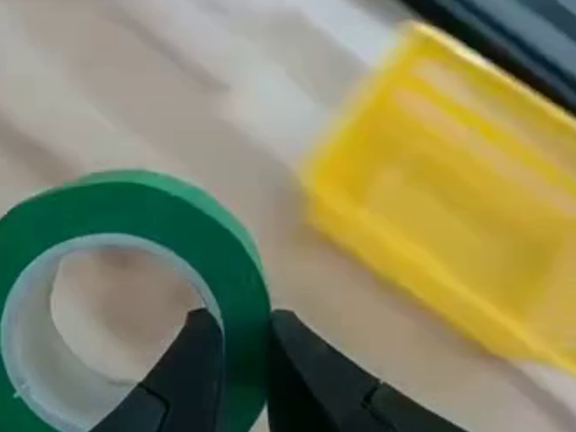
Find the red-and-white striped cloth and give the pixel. not in the image
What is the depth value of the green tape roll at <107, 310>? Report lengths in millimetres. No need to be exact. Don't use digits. two hundred eighty-three millimetres
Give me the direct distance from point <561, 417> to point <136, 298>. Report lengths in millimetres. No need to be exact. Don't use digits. two hundred thirty millimetres
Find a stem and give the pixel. not in the image
